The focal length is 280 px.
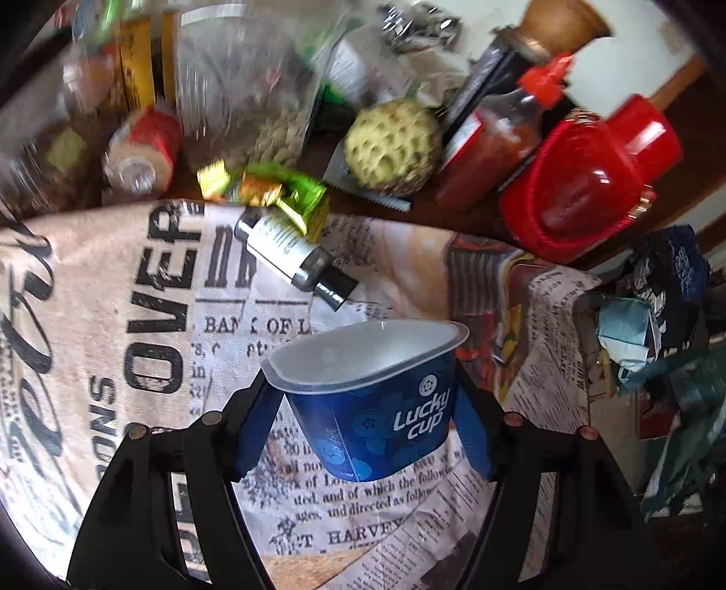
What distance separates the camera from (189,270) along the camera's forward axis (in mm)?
141

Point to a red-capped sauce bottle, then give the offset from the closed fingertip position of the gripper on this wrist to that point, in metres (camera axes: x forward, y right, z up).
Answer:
[495,136], offset (0.029, 0.094, 0.144)

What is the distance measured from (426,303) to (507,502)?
0.144m

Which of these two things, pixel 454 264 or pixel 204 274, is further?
pixel 454 264

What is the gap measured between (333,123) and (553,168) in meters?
0.176

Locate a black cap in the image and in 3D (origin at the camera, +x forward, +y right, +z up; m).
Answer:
[336,287], at (0.150, -0.014, 0.002)

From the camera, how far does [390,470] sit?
7.9 cm

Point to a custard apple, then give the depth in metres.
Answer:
(393, 145), 0.157 metres

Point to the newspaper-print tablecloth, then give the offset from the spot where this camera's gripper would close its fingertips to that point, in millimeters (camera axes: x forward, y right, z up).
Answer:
[136,341], offset (-14, -125, 7)

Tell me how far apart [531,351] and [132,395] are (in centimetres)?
27.8

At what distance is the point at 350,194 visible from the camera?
19.8 centimetres

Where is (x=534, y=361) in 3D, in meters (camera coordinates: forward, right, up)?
(0.194, 0.142, -0.058)

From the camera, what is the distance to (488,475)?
6.2 centimetres

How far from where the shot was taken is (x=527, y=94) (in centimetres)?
12.9

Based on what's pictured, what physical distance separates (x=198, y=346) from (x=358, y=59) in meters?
0.218

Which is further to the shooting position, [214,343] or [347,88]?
[347,88]

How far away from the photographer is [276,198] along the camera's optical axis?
141mm

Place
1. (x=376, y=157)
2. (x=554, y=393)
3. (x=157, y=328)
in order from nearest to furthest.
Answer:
(x=157, y=328) < (x=376, y=157) < (x=554, y=393)

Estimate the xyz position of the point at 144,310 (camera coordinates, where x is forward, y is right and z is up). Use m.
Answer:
(0.124, -0.125, -0.011)

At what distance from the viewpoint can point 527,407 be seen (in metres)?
0.177

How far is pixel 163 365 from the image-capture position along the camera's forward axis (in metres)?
0.118
